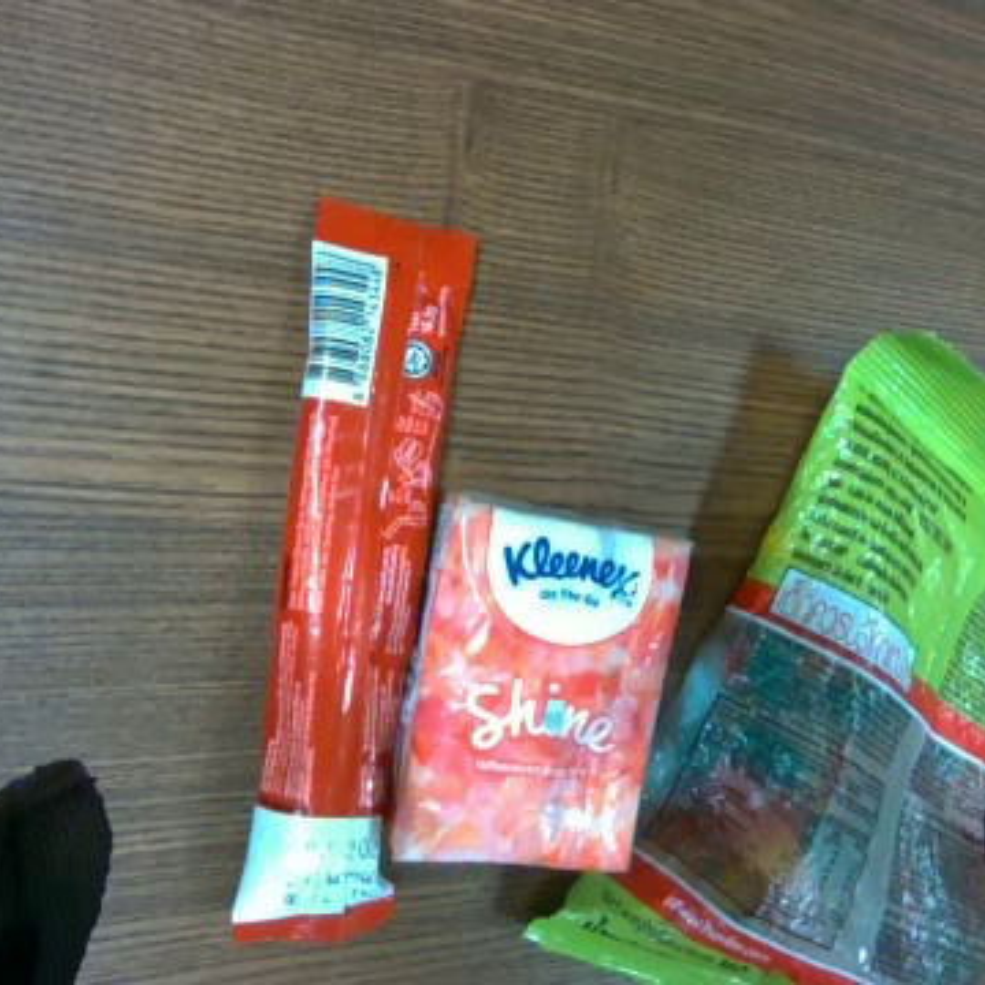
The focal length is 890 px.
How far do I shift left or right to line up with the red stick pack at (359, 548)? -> 3.9 centimeters left
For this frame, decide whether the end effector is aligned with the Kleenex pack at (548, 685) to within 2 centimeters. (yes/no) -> no
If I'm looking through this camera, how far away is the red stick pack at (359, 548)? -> 18.3 centimeters
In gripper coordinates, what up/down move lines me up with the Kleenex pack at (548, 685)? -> 4.2 centimeters down
